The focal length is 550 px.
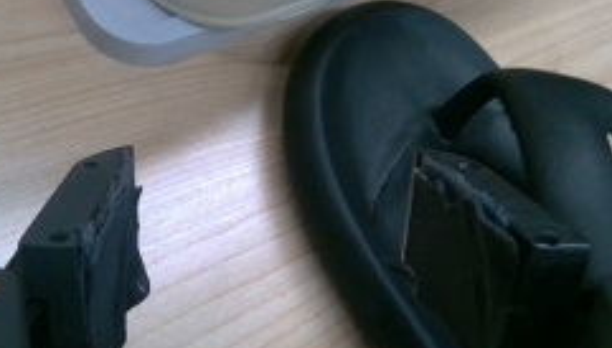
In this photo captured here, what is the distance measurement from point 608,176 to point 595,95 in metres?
0.031

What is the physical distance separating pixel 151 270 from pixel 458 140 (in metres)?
0.121

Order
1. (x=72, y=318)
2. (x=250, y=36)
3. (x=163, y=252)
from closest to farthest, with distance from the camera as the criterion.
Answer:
(x=72, y=318), (x=163, y=252), (x=250, y=36)

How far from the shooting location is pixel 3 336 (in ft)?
0.186

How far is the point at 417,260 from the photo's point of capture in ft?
0.363

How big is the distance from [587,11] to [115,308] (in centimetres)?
31.2

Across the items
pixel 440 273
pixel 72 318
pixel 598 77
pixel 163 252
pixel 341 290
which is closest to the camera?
pixel 72 318

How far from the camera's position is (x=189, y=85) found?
0.192 m

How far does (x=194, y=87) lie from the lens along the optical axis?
19.3 centimetres

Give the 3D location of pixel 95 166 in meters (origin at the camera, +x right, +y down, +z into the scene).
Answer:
(-0.037, -0.001, 0.093)

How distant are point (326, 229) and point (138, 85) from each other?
8.0 centimetres

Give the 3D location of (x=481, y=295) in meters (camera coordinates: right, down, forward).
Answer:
(0.026, 0.018, 0.088)

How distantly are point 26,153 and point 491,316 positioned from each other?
0.444 feet

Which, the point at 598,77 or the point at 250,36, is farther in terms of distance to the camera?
the point at 598,77

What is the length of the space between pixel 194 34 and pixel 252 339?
10.4 cm

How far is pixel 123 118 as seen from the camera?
0.176 metres

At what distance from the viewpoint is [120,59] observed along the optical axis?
0.183 meters

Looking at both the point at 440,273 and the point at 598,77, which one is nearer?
the point at 440,273

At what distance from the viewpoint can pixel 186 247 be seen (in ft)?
0.550

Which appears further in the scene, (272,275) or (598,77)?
(598,77)

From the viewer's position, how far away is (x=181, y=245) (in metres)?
0.167

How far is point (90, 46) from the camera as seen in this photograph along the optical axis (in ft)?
0.594

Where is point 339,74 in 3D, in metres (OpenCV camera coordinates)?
(0.011, -0.035, 0.197)
